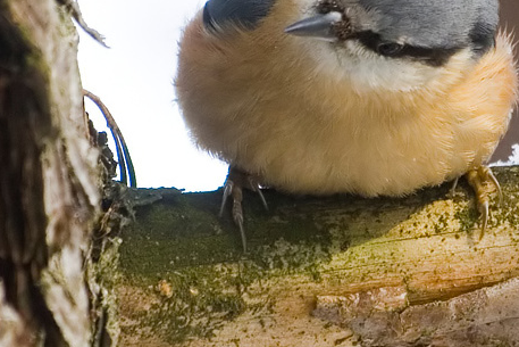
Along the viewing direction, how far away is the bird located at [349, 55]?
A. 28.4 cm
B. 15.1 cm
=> A
